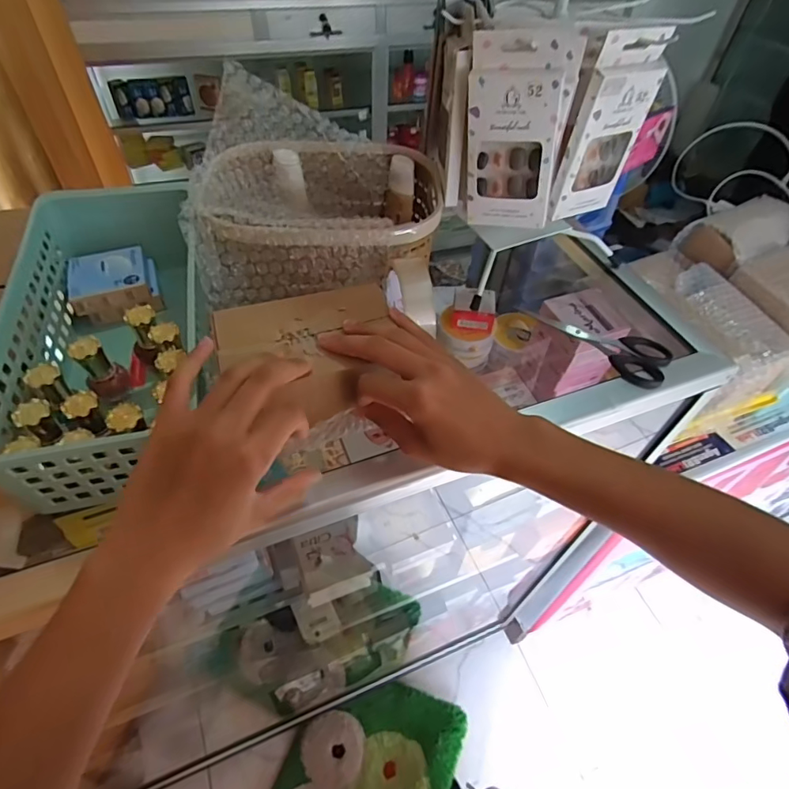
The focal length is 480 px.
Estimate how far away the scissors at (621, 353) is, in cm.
47.6
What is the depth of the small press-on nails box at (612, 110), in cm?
40.2
